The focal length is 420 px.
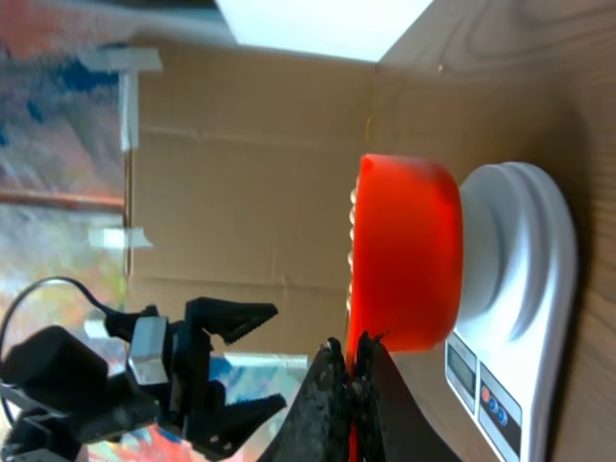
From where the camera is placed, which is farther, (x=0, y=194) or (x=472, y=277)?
(x=0, y=194)

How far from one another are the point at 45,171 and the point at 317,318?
787 millimetres

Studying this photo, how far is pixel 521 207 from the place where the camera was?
26.0 cm

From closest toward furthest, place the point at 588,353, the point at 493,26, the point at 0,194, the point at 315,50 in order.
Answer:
the point at 588,353
the point at 493,26
the point at 315,50
the point at 0,194

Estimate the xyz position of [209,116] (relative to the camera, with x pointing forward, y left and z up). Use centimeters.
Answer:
(105.9, 24.2, 28.7)

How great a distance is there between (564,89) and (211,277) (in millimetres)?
976

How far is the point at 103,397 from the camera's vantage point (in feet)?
1.276

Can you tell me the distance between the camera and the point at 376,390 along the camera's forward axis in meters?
0.068

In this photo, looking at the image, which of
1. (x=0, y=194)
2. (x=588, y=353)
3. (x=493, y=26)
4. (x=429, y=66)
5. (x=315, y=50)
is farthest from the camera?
(x=0, y=194)

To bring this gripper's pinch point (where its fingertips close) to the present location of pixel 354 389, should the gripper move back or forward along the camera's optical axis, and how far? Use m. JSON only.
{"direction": "back", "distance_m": 0.018}

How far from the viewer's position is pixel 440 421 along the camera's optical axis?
457mm

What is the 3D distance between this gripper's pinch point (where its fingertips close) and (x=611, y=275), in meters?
0.214

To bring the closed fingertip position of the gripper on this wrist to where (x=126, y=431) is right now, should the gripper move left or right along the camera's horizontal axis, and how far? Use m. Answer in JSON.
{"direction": "left", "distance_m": 0.172}

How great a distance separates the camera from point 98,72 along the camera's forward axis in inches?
41.08

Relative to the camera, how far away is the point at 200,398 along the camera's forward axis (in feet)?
1.295

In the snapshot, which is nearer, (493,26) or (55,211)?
(493,26)

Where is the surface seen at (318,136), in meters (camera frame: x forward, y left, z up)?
(1.069, -0.031, 0.242)

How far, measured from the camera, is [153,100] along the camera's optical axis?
3.455ft

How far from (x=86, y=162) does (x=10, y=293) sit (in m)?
0.403

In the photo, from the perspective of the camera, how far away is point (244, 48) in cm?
103.6

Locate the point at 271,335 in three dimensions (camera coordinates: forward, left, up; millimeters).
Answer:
(1156, 97, -287)

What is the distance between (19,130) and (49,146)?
0.253ft

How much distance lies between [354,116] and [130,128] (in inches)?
22.09

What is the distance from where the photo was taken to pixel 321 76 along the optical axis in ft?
3.436

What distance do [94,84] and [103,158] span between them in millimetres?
179

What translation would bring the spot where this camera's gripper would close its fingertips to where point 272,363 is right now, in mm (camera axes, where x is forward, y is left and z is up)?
(1080, 103, -336)

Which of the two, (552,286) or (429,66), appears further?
(429,66)
